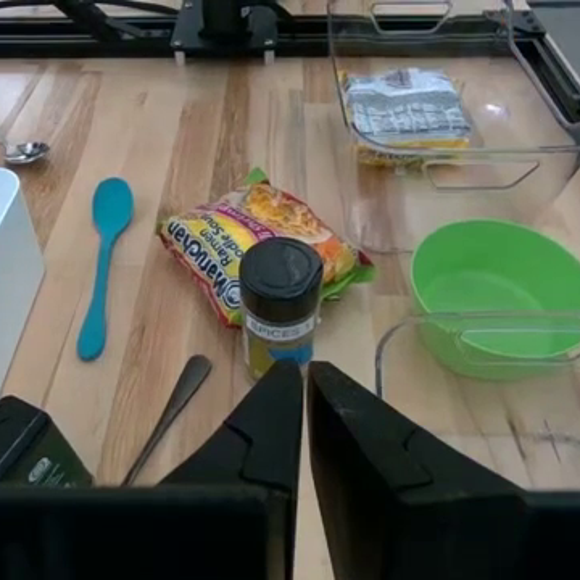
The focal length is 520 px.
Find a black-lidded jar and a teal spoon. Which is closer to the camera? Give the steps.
Black-lidded jar: pixel (282, 266), depth ~ 27.4 cm
Teal spoon: pixel (111, 202), depth ~ 45.4 cm
Comparison: 27.4 < 45.4
Closer: black-lidded jar
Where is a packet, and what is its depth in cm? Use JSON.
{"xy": [208, 234], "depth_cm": 38.1}
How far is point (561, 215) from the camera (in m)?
0.451
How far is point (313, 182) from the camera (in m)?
0.484
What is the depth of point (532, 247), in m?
0.372
